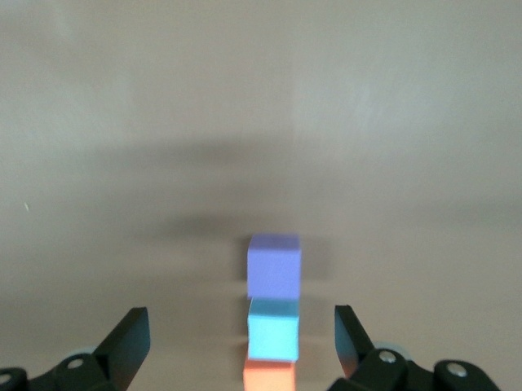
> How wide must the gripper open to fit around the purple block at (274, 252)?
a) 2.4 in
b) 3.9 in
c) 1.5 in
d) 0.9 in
a
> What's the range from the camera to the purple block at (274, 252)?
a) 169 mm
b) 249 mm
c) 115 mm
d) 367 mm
d
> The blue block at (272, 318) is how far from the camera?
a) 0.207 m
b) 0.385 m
b
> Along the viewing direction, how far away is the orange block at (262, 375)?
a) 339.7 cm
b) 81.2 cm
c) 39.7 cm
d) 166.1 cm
c
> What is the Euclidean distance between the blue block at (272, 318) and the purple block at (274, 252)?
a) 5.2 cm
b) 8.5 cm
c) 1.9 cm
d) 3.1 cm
b
